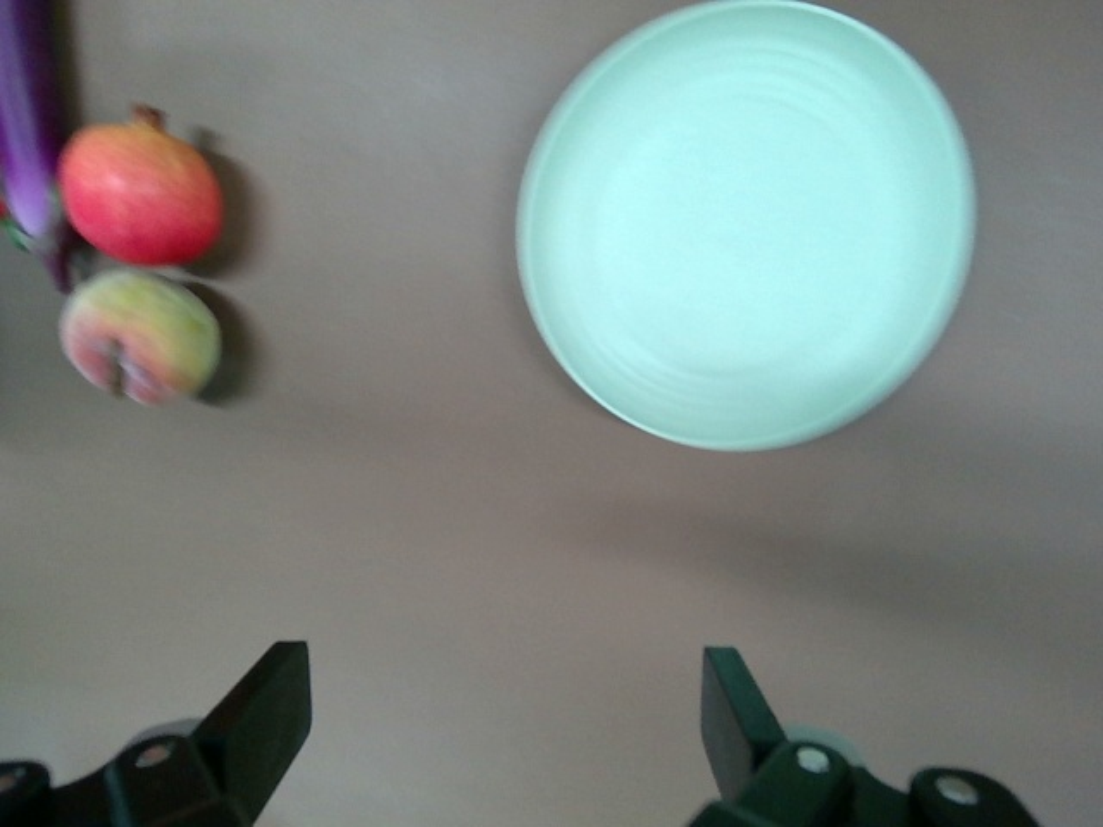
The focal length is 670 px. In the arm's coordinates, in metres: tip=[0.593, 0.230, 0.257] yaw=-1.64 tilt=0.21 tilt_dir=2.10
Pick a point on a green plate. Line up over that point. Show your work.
Green plate: at (745, 216)
Spot straight below the gripper: (605, 417)
Gap right in the picture ≈ 0.077 m
Gap up in the picture ≈ 0.117 m
Picture right, in the arm's axes = (cos(yaw), sin(yaw)) = (cos(-1.64), sin(-1.64)) = (-0.069, -0.998)
Picture up, in the arm's axes = (-sin(yaw), cos(yaw)) = (0.998, -0.069)
Move = gap right × picture right + gap up × picture up = 0.077 × (-0.069, -0.998) + 0.117 × (0.998, -0.069) = (0.111, -0.085) m
Goal = tip + move = (0.593, 0.230) + (0.111, -0.085) = (0.704, 0.145) m
Length of the move = √(0.111² + (-0.085)²) = 0.140 m
Lined up already (within 0.02 m)? 0.140 ≥ 0.02, so no
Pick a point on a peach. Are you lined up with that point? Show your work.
Peach: at (142, 336)
Spot straight below the gripper: (605, 417)
Gap right in the picture ≈ -0.261 m
Gap up in the picture ≈ 0.056 m
Picture right, in the arm's axes = (cos(yaw), sin(yaw)) = (cos(-1.64), sin(-1.64)) = (-0.069, -0.998)
Picture up, in the arm's axes = (-sin(yaw), cos(yaw)) = (0.998, -0.069)
Move = gap right × picture right + gap up × picture up = -0.261 × (-0.069, -0.998) + 0.056 × (0.998, -0.069) = (0.074, 0.257) m
Goal = tip + move = (0.593, 0.230) + (0.074, 0.257) = (0.667, 0.487) m
Length of the move = √(0.074² + 0.257²) = 0.267 m
Lined up (within 0.02 m)? 0.267 ≥ 0.02, so no
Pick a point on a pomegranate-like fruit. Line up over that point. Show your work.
Pomegranate-like fruit: at (142, 193)
Spot straight below the gripper: (605, 417)
Gap right in the picture ≈ -0.246 m
Gap up in the picture ≈ 0.134 m
Picture right, in the arm's axes = (cos(yaw), sin(yaw)) = (cos(-1.64), sin(-1.64)) = (-0.069, -0.998)
Picture up, in the arm's axes = (-sin(yaw), cos(yaw)) = (0.998, -0.069)
Move = gap right × picture right + gap up × picture up = -0.246 × (-0.069, -0.998) + 0.134 × (0.998, -0.069) = (0.151, 0.236) m
Goal = tip + move = (0.593, 0.230) + (0.151, 0.236) = (0.744, 0.466) m
Length of the move = √(0.151² + 0.236²) = 0.280 m
Lined up already (within 0.02 m)? 0.280 ≥ 0.02, so no
